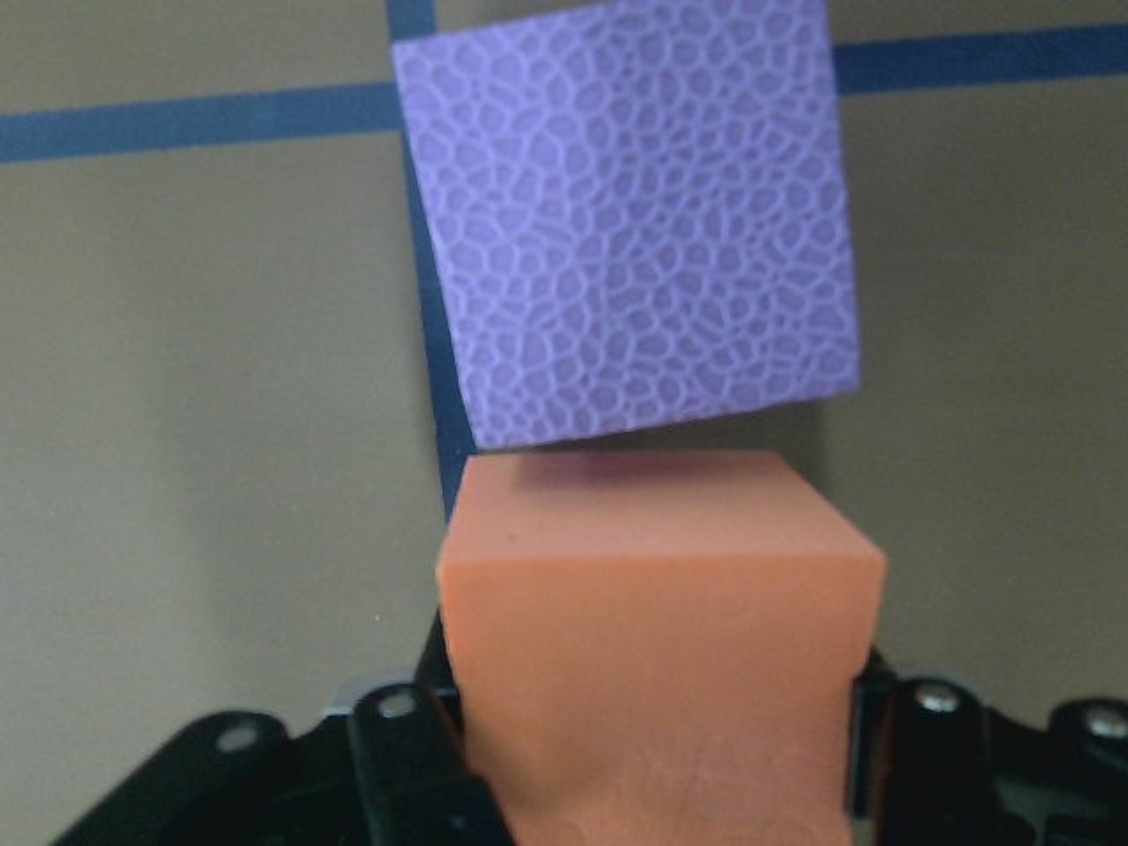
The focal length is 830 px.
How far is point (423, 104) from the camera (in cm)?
11.2
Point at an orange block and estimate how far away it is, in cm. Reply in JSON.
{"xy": [660, 615], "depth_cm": 11.7}
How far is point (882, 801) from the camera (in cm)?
8.5
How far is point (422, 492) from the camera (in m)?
0.195
